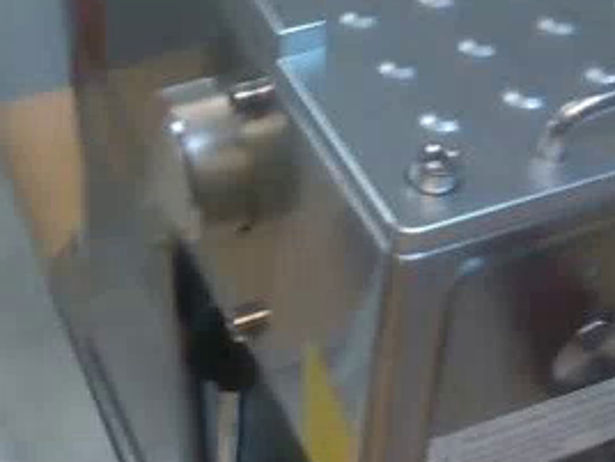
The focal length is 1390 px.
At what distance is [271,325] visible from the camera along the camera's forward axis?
335 mm

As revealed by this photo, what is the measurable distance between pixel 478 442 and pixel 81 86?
22.6 centimetres

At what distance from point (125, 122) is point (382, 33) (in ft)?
0.524

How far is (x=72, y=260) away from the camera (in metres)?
0.599

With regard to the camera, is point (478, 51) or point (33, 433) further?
point (33, 433)

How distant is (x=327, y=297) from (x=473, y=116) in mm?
51

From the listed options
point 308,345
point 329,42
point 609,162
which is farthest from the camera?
point 308,345

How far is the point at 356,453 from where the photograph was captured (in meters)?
0.300

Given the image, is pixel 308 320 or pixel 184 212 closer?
pixel 308 320

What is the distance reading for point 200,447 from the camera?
459 mm

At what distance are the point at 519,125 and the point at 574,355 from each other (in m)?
0.054

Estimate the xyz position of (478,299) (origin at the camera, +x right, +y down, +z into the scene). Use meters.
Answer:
(0.032, 0.013, 0.268)

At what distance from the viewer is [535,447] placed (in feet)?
1.033

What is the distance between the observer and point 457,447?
0.301 meters

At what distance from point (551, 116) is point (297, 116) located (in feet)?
0.163

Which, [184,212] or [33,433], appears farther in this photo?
[33,433]

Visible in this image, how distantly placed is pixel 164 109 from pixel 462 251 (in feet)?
0.334

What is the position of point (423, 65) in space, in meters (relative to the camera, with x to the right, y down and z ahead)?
(0.023, -0.033, 0.281)

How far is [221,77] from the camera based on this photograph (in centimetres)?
32.6

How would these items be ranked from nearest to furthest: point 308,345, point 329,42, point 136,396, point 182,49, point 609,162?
point 609,162
point 329,42
point 308,345
point 182,49
point 136,396

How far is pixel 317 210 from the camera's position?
0.935ft

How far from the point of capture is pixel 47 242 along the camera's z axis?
0.646 m

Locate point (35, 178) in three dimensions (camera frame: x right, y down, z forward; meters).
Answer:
(-0.137, -0.027, 0.693)
